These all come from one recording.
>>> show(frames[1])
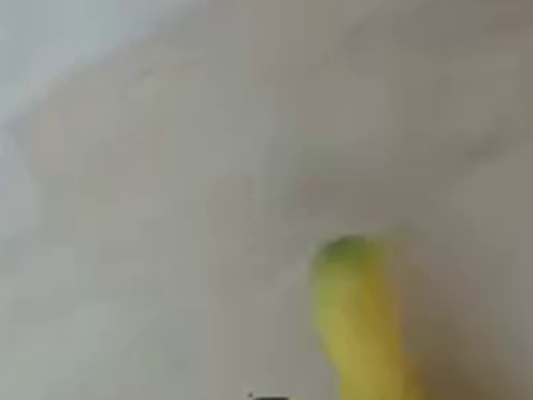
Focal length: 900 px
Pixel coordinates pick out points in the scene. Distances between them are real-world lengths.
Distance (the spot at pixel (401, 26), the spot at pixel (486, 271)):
4.1 centimeters
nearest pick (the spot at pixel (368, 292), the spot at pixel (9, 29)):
the spot at pixel (368, 292)
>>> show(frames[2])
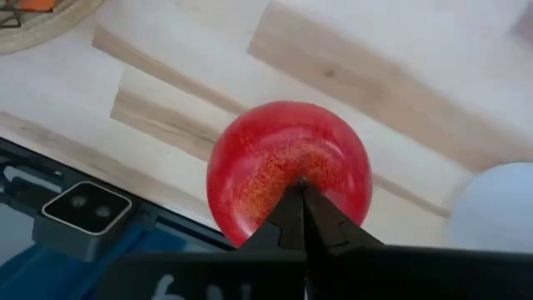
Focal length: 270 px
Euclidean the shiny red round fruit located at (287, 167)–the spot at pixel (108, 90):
16.3 centimeters
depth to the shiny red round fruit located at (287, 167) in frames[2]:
10.9 centimeters
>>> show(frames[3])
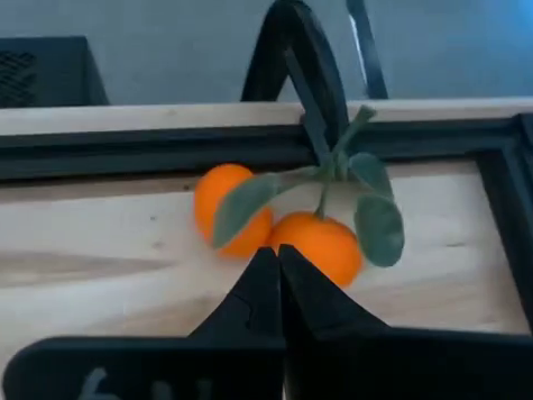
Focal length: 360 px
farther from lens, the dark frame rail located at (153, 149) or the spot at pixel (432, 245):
the spot at pixel (432, 245)
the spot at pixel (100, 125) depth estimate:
18.5 centimeters
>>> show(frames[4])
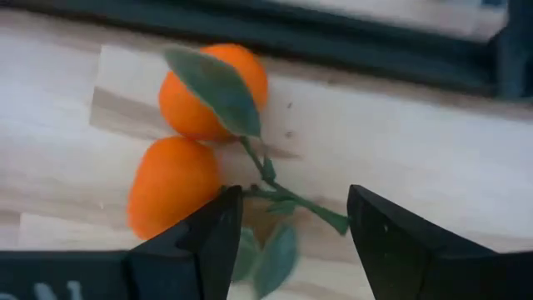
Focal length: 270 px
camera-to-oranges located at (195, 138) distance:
11.9 centimeters
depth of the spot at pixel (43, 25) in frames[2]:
18.5 centimeters
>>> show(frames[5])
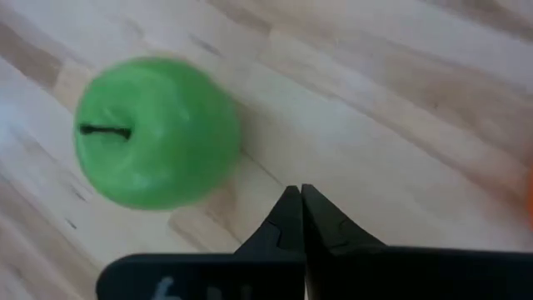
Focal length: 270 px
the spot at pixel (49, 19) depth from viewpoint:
22.6 centimeters
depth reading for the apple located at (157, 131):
11.3 centimeters
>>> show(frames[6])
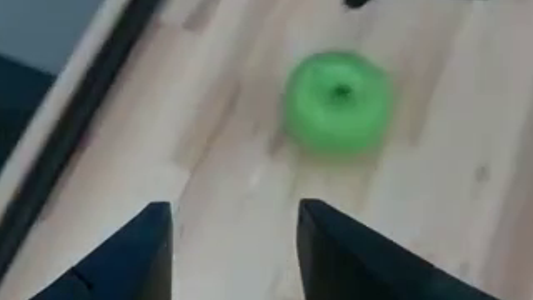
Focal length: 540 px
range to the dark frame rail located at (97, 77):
43.8 centimeters
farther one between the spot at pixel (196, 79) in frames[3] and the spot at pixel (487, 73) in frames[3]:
the spot at pixel (487, 73) in frames[3]
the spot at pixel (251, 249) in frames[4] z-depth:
13.2 centimeters
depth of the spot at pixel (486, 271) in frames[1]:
14.3 centimeters
